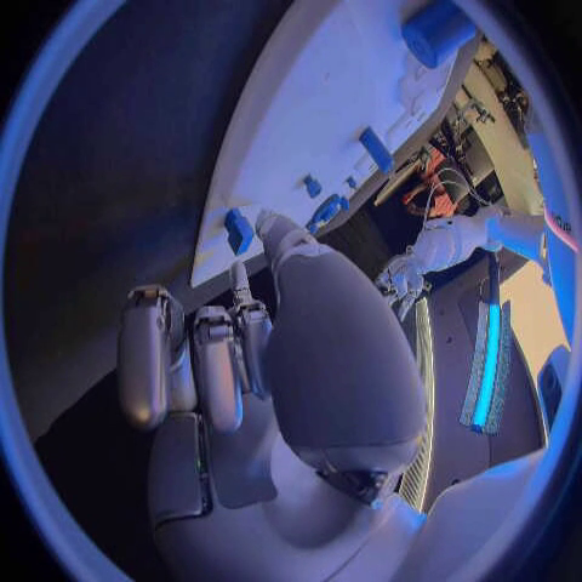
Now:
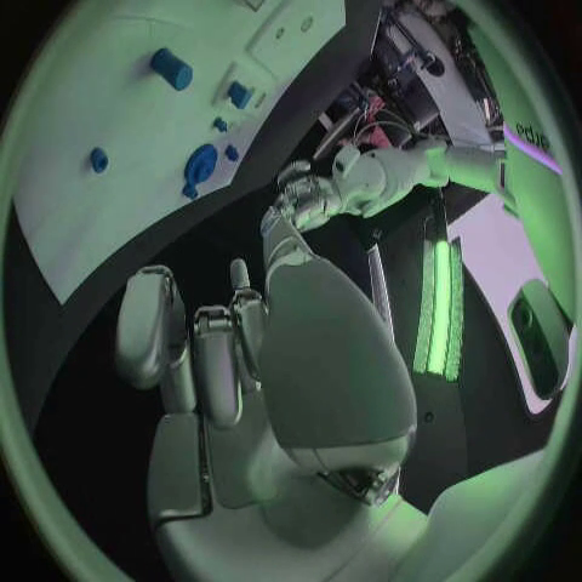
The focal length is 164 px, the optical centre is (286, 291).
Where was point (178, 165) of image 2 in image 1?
[316, 206]
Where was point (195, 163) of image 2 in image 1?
[327, 207]
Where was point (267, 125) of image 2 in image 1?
[367, 182]
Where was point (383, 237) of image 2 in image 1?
[433, 290]
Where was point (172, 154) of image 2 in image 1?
[319, 197]
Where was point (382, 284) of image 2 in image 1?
[428, 340]
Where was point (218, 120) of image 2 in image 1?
[350, 178]
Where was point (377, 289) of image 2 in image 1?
[423, 344]
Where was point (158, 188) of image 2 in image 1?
[297, 219]
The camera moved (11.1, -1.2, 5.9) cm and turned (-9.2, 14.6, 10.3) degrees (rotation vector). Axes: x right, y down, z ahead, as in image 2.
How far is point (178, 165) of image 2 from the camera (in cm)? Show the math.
In image 1: (316, 206)
Lens distortion: too large to triangulate
Depth by eye ≈ 17.1 cm
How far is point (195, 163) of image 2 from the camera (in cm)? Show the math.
In image 1: (327, 207)
Lens distortion: too large to triangulate
Depth by eye ≈ 18.8 cm
